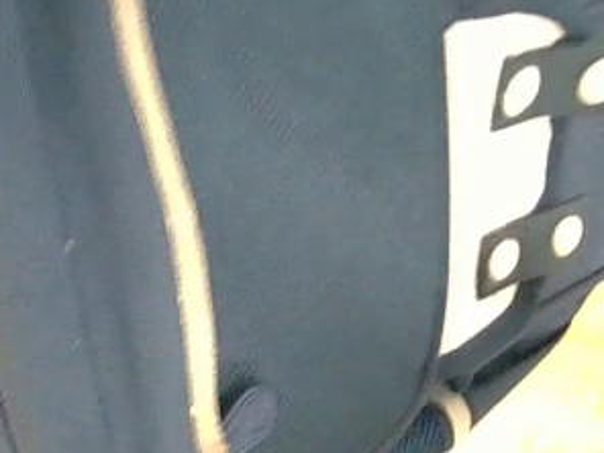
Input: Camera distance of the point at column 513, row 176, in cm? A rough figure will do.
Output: Approximately 28 cm.
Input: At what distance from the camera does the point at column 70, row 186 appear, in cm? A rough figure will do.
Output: Looks like 14 cm.
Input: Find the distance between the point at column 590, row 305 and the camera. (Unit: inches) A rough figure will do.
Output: I'd estimate 24 in.
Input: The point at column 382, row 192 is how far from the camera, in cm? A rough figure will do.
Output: The camera is 21 cm from the point at column 382, row 192.
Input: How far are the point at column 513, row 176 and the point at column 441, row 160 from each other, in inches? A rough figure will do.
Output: Straight line: 2 in.
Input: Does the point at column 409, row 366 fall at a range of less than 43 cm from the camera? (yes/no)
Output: Yes.
